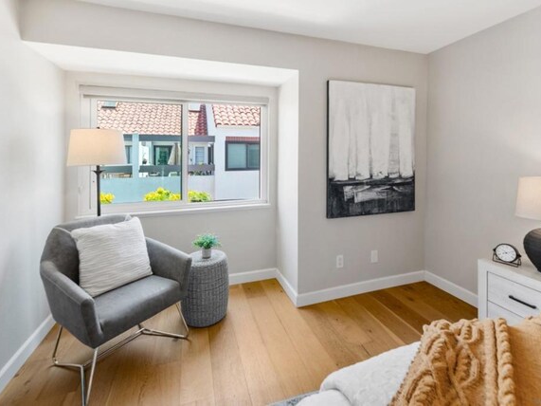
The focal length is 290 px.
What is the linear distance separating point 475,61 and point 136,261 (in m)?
3.17

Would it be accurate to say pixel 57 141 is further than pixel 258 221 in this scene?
No

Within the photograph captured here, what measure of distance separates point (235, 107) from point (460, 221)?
8.21 feet

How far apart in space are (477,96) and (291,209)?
6.19 ft

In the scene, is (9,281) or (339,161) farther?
(339,161)

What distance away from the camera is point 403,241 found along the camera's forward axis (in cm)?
292

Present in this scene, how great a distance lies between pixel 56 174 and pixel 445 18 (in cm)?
331

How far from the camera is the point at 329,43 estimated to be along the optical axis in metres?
2.52

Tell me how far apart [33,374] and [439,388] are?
2260mm

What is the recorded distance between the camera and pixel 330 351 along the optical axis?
1960mm

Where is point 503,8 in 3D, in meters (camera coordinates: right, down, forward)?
(1.68, -1.40, 1.99)

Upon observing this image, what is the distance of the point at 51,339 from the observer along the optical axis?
7.07 feet

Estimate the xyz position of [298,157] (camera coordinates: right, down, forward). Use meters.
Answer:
(0.25, -0.39, 2.51)

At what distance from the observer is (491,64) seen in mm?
2278

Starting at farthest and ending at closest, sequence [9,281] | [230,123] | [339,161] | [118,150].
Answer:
1. [230,123]
2. [339,161]
3. [118,150]
4. [9,281]

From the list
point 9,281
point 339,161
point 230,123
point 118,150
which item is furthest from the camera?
point 230,123

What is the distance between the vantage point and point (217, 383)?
1.70 metres

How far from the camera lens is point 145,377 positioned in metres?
1.76

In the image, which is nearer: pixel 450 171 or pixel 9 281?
pixel 9 281

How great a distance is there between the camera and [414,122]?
9.18 ft

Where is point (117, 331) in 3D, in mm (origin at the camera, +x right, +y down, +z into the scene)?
(-854, 722, 1654)

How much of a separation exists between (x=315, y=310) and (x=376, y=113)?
6.16ft

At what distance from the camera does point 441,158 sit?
2.75 m
